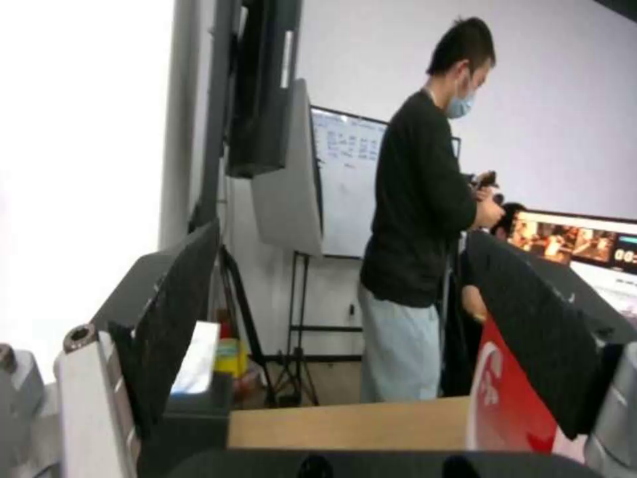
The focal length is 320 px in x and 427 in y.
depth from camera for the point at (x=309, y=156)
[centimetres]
162 cm

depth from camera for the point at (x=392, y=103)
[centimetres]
303 cm

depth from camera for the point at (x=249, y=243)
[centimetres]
301 cm

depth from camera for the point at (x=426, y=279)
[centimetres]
126 cm

